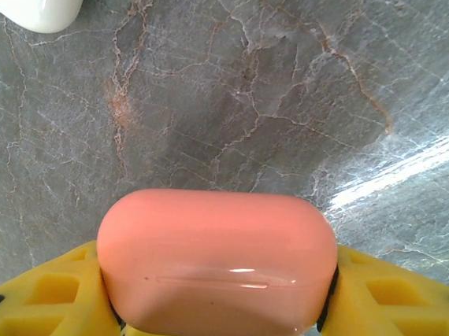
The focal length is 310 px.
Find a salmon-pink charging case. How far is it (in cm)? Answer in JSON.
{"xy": [198, 264], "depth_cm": 6.3}
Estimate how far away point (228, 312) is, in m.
0.07
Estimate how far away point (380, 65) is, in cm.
9.1
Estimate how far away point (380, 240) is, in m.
0.12
